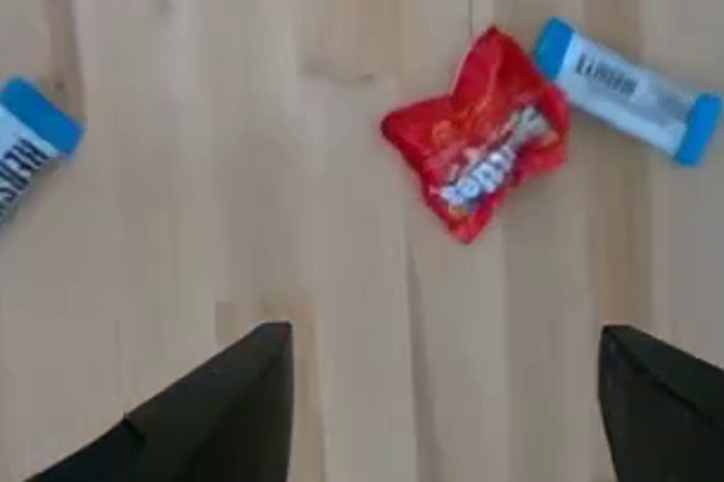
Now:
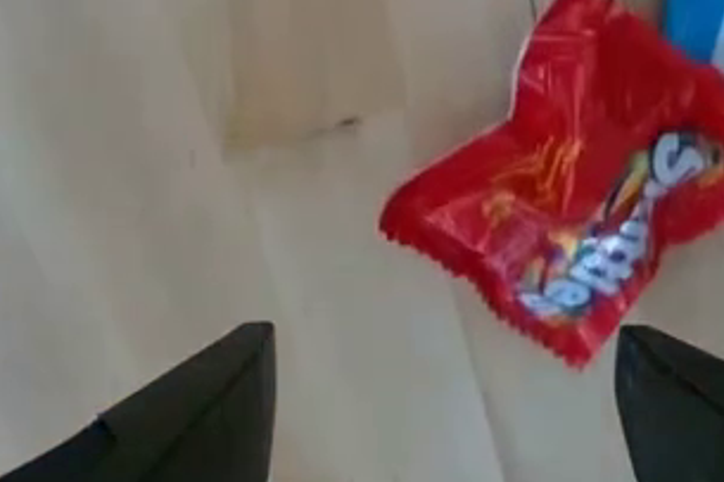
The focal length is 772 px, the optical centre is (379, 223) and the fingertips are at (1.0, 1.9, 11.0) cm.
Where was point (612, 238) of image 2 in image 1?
[496, 153]
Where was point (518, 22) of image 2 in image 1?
[462, 48]
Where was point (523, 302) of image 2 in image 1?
[443, 195]
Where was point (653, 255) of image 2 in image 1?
[516, 172]
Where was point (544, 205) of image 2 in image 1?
[464, 131]
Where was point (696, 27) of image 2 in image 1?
[548, 67]
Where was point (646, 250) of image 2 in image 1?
[512, 166]
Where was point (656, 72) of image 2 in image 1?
[528, 76]
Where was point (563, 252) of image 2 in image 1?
[470, 160]
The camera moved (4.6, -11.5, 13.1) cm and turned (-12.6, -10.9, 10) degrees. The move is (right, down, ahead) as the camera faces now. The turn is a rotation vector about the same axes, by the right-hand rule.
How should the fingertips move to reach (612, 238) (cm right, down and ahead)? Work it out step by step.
Same point in image 1: (496, 153)
Lens distortion: small
With the camera's turn undone = (496, 153) rotated by (12.6, 10.9, -10) degrees = (631, -68)
Parallax in y = -68 - 238 = -306 px
Pixels from centre = -68 - 223 = -291 px
Depth = (focal length * move down - pixels from centre * move ahead) / parallax = (772 * (-11.5) - (-291) * 13.1) / (-306) = (-8878 - (-3812.1)) / (-306) = -5065.9 / (-306) = 16.6 cm
Right of the camera = (x - centre x) * depth / focal length = (612 - 379) * 16.6 / 772 = 5.0 cm
Down from the camera = (y - centre y) * depth / focal length = (238 - 223) * 16.6 / 772 = 0.3 cm
From the fingertips = (right, down, depth) - fingertips = (5.0, 0.3, 16.6) - (1.0, 1.9, 11.0) = (4.0, -1.6, 5.6) cm
If I closed now, would that point be between the fingertips? no
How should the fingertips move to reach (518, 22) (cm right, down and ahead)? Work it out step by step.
Same point in image 1: (462, 48)
Lens distortion: small
With the camera's turn undone = (462, 48) rotated by (12.6, 10.9, -10) degrees = (577, -181)
Parallax in y = -181 - 22 = -203 px
Pixels from centre = -181 - 223 = -404 px
Depth = (focal length * move down - pixels from centre * move ahead) / parallax = (772 * (-11.5) - (-404) * 13.1) / (-203) = (-8878 - (-5292.4)) / (-203) = -3585.6 / (-203) = 17.7 cm
Right of the camera = (x - centre x) * depth / focal length = (518 - 379) * 17.7 / 772 = 3.2 cm
Down from the camera = (y - centre y) * depth / focal length = (22 - 223) * 17.7 / 772 = -4.6 cm
From the fingertips = (right, down, depth) - fingertips = (3.2, -4.6, 17.7) - (1.0, 1.9, 11.0) = (2.2, -6.5, 6.7) cm
If I closed now, would that point be between the fingertips? no
